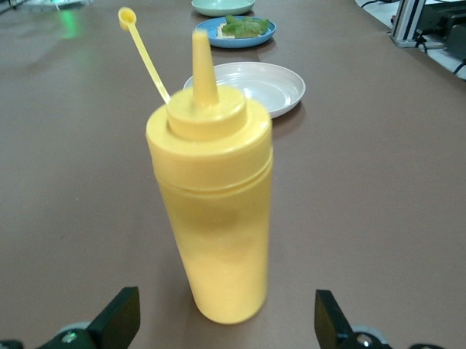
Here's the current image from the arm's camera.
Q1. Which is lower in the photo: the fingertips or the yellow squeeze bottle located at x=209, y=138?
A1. the fingertips

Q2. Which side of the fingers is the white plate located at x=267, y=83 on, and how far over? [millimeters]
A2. 47 millimeters right

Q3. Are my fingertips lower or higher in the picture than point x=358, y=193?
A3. lower

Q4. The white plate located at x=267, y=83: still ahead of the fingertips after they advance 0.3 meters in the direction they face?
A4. yes

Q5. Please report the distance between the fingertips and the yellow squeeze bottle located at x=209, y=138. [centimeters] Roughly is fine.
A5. approximately 9 centimeters

